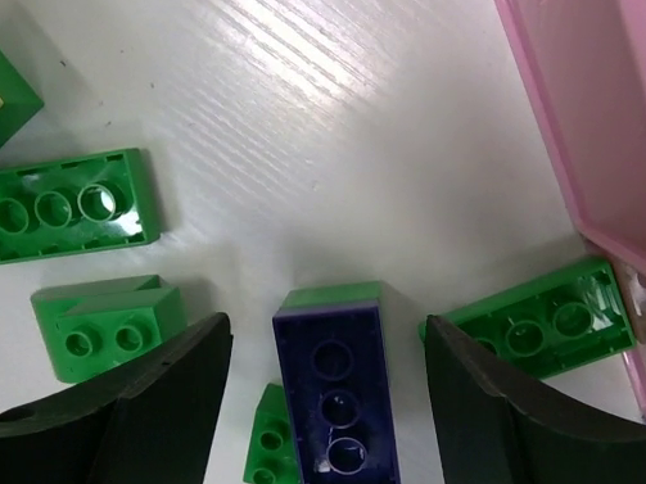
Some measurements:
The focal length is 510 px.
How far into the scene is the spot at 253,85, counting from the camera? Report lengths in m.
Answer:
0.165 meters.
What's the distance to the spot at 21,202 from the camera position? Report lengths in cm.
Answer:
17.3 centimeters.
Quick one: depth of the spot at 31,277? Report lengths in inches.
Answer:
7.5 inches.
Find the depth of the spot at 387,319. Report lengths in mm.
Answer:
178 millimeters.
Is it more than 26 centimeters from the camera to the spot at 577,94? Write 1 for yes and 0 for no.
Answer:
0
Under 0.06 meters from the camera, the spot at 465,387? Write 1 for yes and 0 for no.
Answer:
0
